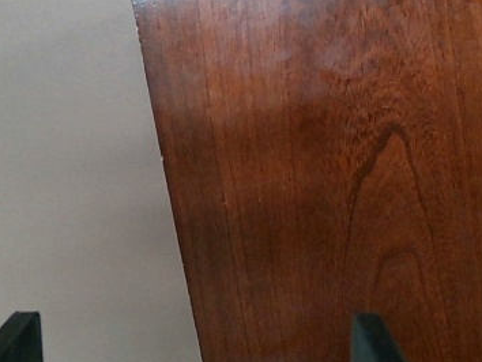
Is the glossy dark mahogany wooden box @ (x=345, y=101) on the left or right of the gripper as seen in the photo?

My answer: right.

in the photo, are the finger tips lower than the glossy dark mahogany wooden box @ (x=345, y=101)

Yes.

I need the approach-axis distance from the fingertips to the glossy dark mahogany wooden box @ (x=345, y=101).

It's 0.191 m.

